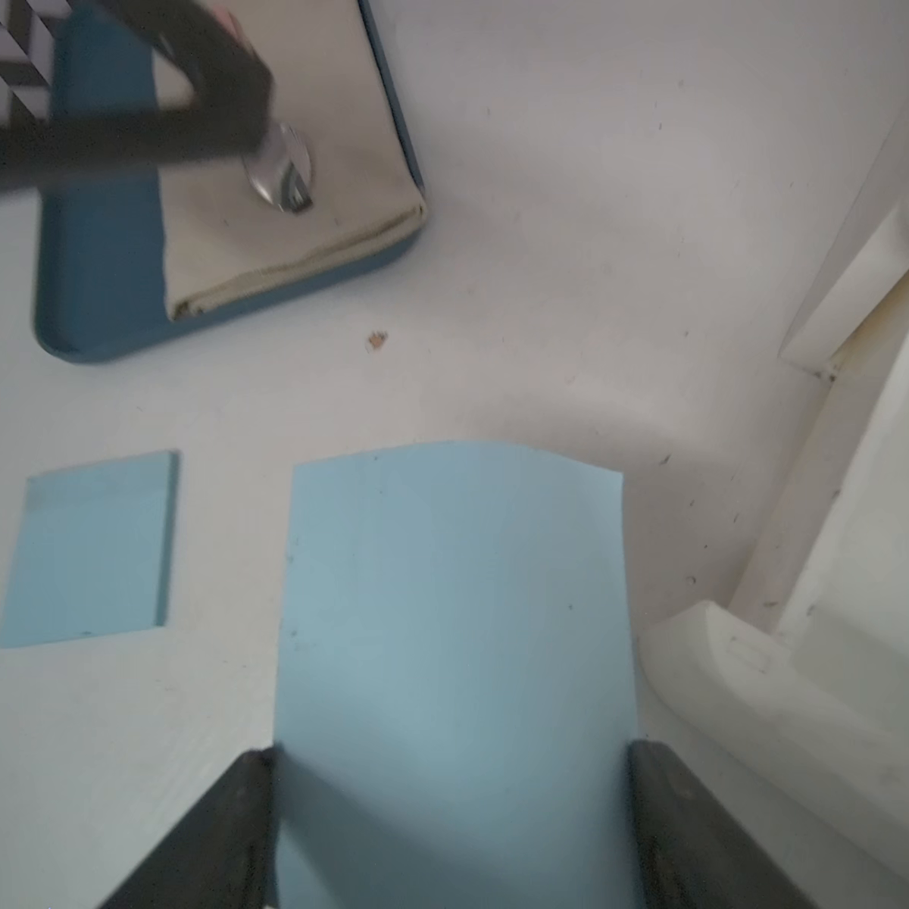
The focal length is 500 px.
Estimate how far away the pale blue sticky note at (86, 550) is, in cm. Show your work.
Actual size: about 7.8 cm
Endpoints: (80, 637), (93, 464)
Apparent size = sqrt((93 - 80)^2 + (637 - 464)^2) = 173 px
Distance from the camera = focal length * actual size / apparent size = 500 * 7.8 / 173 = 22.5 cm
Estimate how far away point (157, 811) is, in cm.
19.5
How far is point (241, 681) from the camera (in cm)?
20.7
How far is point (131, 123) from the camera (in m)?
0.100
